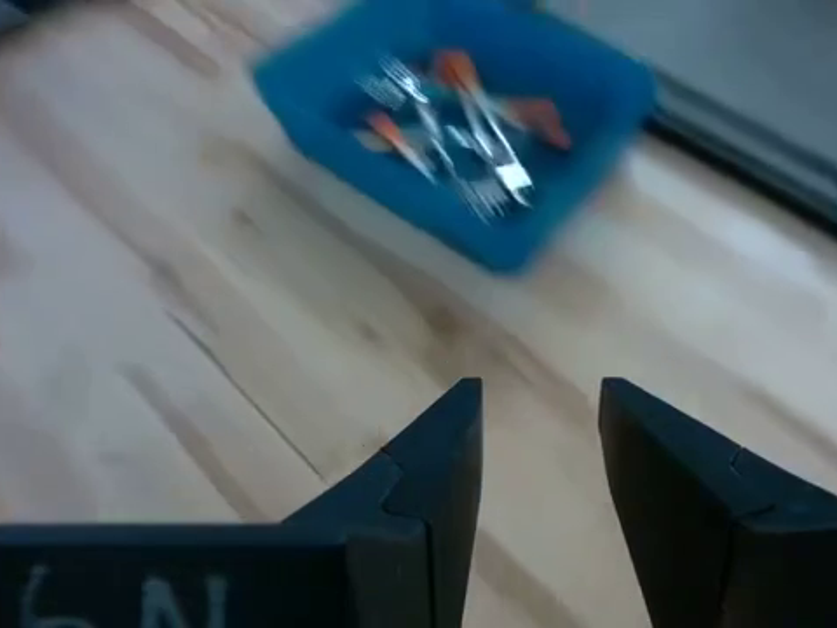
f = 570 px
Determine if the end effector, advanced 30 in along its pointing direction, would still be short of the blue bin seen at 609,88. No.
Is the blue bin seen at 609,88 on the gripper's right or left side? Right, that's it.
